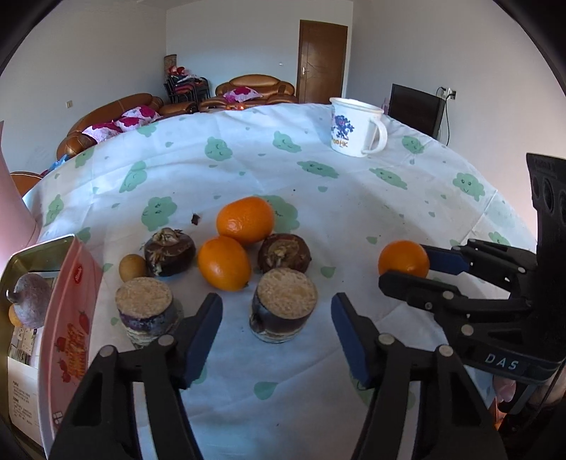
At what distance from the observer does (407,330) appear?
0.420ft

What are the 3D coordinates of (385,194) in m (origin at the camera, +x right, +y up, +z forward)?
(0.145, 0.064, 0.260)

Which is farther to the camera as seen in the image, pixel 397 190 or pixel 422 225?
pixel 397 190

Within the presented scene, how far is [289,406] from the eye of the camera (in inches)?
3.80

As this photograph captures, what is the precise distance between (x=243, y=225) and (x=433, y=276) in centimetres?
17.6

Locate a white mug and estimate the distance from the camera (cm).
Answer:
[354, 127], 30.8 cm

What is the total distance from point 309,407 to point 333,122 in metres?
0.393

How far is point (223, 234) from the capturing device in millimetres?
161

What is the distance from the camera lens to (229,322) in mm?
135

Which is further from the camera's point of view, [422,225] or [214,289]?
[422,225]

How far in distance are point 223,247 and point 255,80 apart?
3.903 m

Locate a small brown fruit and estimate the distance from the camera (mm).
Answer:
(132,267), 138 mm

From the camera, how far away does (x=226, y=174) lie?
0.272 meters

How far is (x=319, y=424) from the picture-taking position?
8.8 centimetres

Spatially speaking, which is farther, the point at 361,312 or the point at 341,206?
the point at 341,206

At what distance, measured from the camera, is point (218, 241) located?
0.145m

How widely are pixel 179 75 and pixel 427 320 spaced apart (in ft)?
14.484

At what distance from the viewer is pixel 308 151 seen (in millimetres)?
345

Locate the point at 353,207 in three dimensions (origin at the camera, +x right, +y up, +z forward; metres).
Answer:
(0.085, 0.039, 0.230)

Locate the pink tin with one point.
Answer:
(71, 311)

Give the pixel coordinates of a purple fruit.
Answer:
[30, 304]
